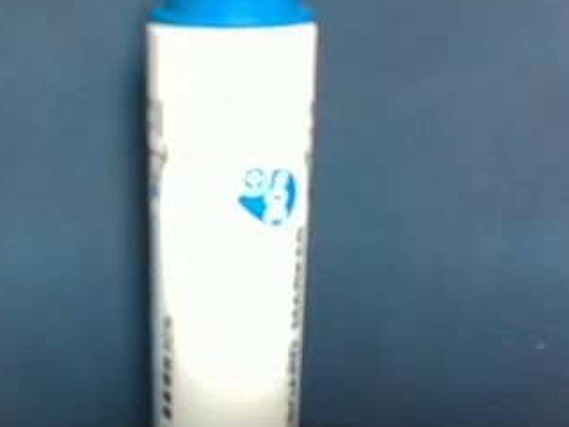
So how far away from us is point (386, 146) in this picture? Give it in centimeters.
12.8 centimeters.
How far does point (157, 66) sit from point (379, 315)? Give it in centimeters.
4.7 centimeters.
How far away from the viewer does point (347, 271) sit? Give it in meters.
0.130 meters.
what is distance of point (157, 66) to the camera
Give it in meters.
0.100 meters.
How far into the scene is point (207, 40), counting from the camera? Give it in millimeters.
96 millimeters.
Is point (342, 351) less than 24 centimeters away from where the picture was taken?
Yes.
